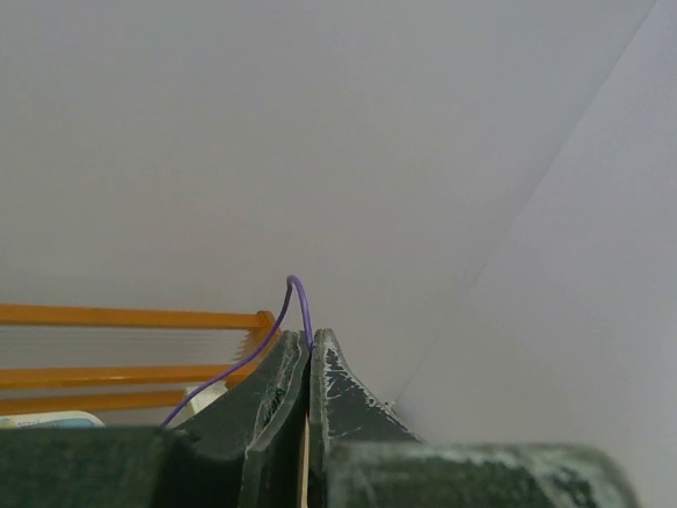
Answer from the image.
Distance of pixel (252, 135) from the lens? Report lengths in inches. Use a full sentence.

Looking through the camera, pixel (252, 135) is about 22.2 in away.

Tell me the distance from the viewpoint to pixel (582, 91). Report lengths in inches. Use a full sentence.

The depth of pixel (582, 91) is 30.8 in.

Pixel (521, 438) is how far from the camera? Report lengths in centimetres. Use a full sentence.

The distance between the lens and pixel (521, 438) is 85.9 cm.

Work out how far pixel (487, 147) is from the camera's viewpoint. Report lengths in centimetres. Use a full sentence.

The distance between the lens and pixel (487, 147) is 75.7 cm.

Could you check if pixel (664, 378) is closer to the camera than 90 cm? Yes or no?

yes

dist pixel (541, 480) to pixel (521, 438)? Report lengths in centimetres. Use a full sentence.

The Euclidean distance from pixel (541, 480) to pixel (521, 438) measures 93.3 cm.

